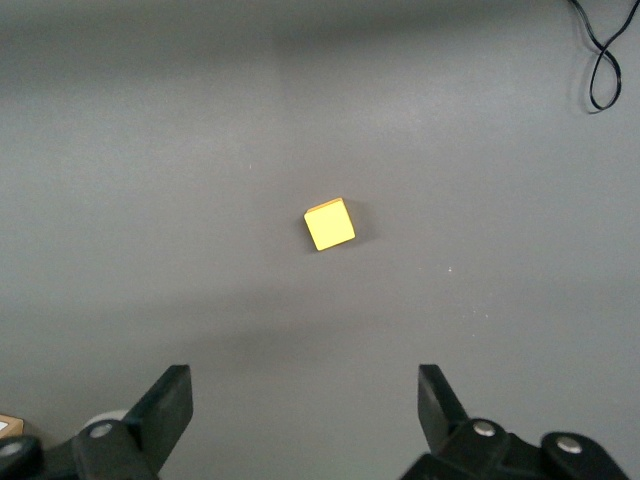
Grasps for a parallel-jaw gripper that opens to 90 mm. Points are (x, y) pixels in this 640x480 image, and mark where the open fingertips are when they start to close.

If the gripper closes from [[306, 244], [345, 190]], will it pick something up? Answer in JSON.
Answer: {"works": true}

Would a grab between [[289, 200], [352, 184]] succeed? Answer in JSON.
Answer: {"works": false, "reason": "slips"}

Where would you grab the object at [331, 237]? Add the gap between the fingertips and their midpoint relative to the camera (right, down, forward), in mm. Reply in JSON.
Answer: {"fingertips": [[305, 232], [356, 212]], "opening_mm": 73, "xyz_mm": [10, -25, 514]}

